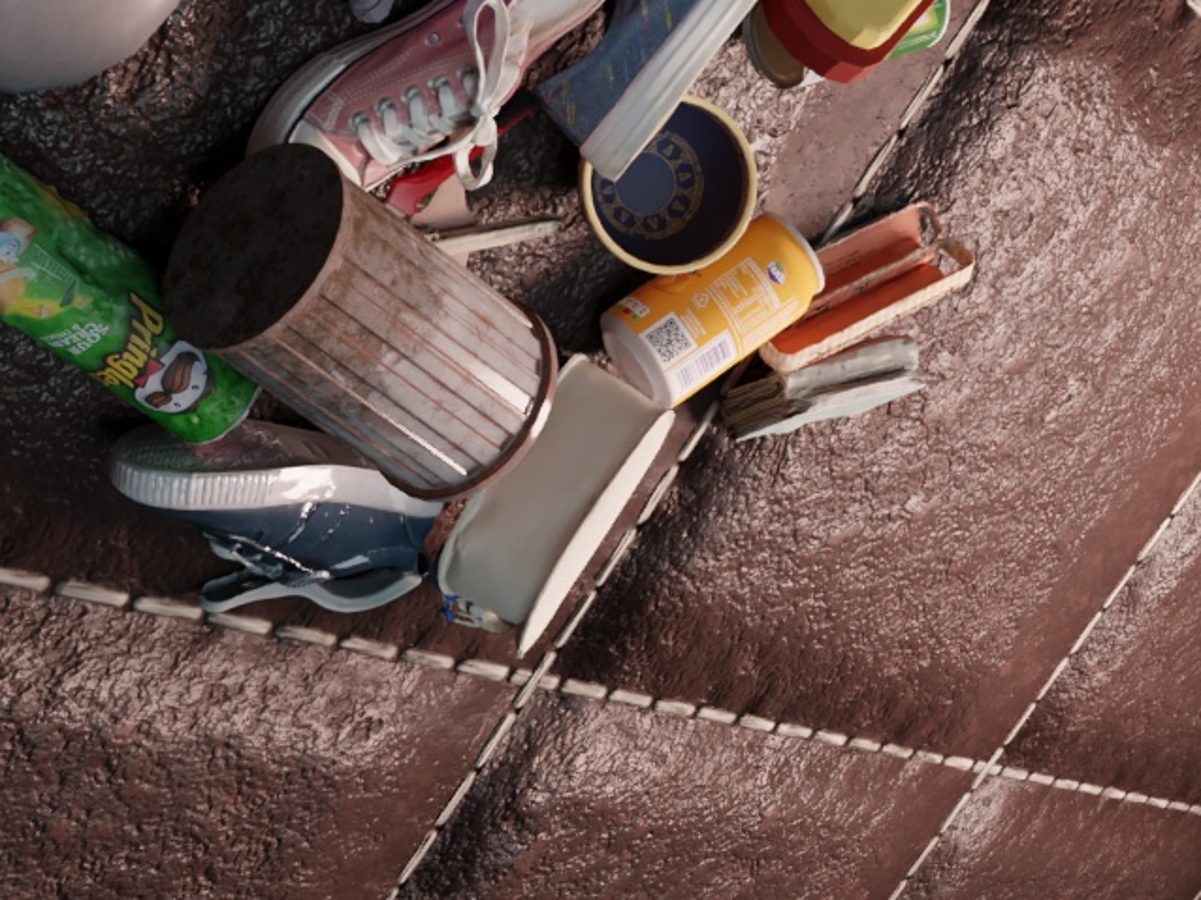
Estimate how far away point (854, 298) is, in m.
1.231
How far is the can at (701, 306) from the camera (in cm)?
117.5
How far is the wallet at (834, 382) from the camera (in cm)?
127.8
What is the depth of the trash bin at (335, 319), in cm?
95.6
